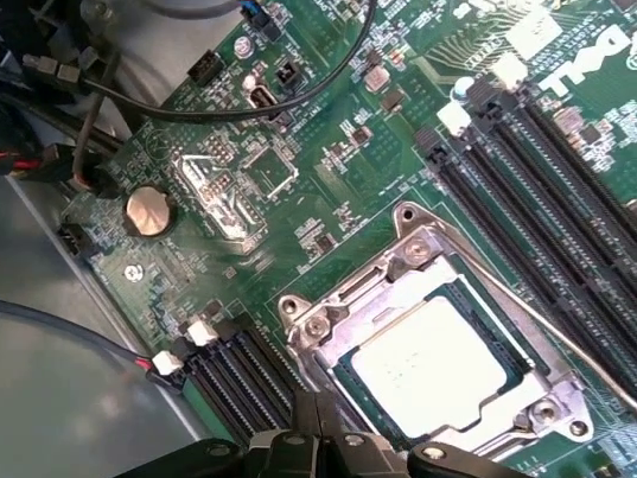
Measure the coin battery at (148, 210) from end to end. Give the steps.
Actual span ≈ 2.2 cm
Edges: (137, 188), (161, 234)
Apparent span = √((161 − 137)² + (234 − 188)²) = 52 px
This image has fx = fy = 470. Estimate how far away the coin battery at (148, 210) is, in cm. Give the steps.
Distance from the camera = focal length × actual span ÷ apparent span = 470 × 2.2 ÷ 52 = 19.9 cm
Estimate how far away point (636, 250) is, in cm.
14.6
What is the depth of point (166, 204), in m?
0.188
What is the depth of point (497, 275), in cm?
15.9
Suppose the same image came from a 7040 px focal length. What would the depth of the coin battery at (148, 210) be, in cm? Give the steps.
Distance from the camera = focal length × actual span ÷ apparent span = 7040 × 2.2 ÷ 52 = 297.8 cm
